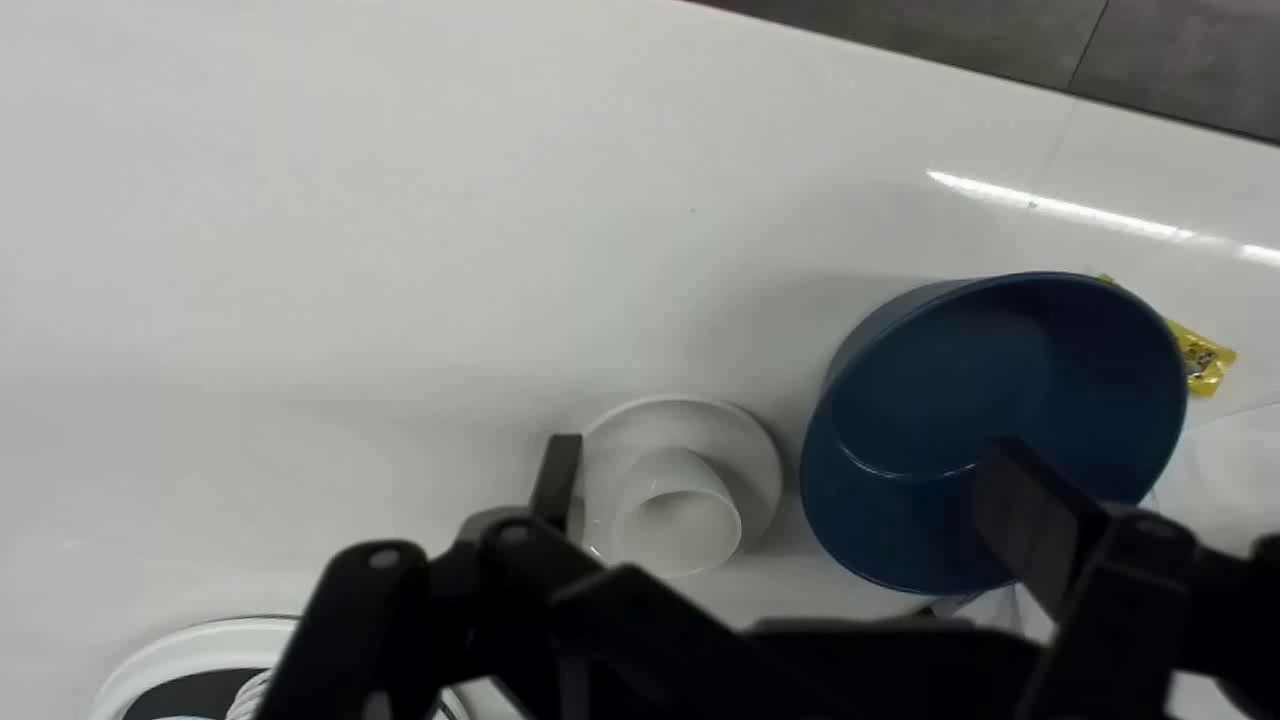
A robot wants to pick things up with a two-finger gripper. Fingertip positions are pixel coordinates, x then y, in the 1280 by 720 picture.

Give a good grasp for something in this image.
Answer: [[976, 517], [989, 559]]

